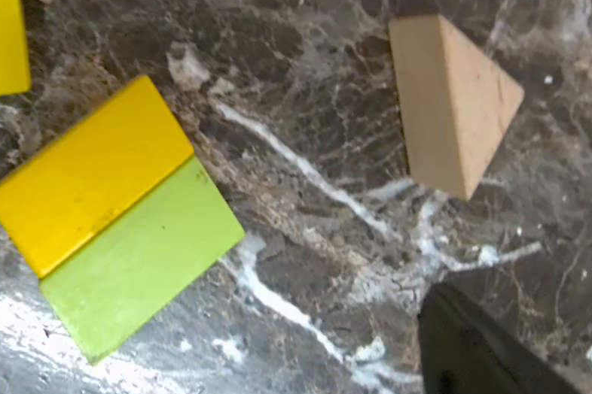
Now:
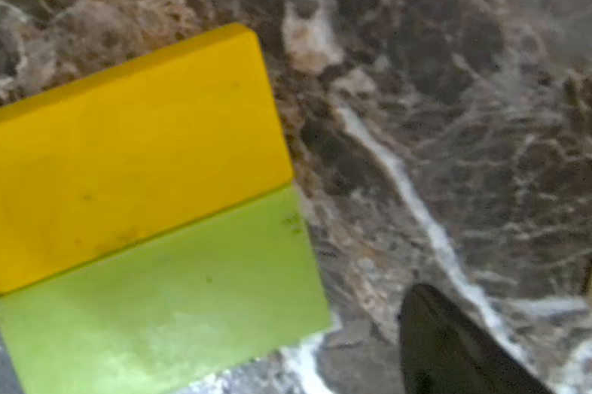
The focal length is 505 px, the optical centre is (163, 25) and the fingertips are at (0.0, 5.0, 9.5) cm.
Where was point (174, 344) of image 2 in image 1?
[153, 278]
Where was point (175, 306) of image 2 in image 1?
[147, 252]
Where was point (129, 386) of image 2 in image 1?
[134, 316]
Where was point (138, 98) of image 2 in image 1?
[93, 133]
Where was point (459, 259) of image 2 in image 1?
[322, 175]
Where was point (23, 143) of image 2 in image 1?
[34, 181]
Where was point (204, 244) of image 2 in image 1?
[155, 207]
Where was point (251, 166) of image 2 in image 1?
[168, 152]
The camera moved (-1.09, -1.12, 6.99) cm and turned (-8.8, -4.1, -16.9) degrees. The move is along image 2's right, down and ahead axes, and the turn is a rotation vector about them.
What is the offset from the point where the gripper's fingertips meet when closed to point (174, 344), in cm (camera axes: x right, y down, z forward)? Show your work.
Same point in image 1: (153, 278)
Lens distortion: small
Corrected for the turn = (153, 278) rotated by (8.8, 4.1, 16.9) degrees = (131, 180)
Disparity in y = 180 − 344 = -164 px
Pixels from centre = 180 − 25 = 155 px
Depth = (focal length × move down − pixels from centre × move ahead) ÷ disparity = (505 × (-1.12) − 155 × 6.99) ÷ (-164) = (-565.6 − 1083.45) ÷ (-164) = -1649.05 ÷ (-164) = 10.1 cm
Right of the camera ≈ 0.2 cm
Down from the camera ≈ 6.0 cm
Offset = (right, down, depth) − fingertips = (0.2, 6.0, 10.1) − (0.0, 5.0, 9.5) = (0.2, 1.0, 0.6) cm
Is that point where the fingertips would close? maybe
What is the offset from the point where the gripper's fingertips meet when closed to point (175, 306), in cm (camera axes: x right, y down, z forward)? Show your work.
Same point in image 1: (147, 252)
Lens distortion: small
Corrected for the turn = (147, 252) rotated by (8.8, 4.1, 16.9) degrees = (132, 156)
Disparity in y = 156 − 306 = -150 px
Pixels from centre = 156 − 25 = 131 px
Depth = (focal length × move down − pixels from centre × move ahead) ÷ disparity = (505 × (-1.12) − 131 × 6.99) ÷ (-150) = (-565.6 − 915.69) ÷ (-150) = -1481.29 ÷ (-150) = 9.9 cm
Right of the camera ≈ 0.2 cm
Down from the camera ≈ 5.1 cm
Offset = (right, down, depth) − fingertips = (0.2, 5.1, 9.9) − (0.0, 5.0, 9.5) = (0.2, 0.1, 0.4) cm
Is that point where the fingertips would close? yes
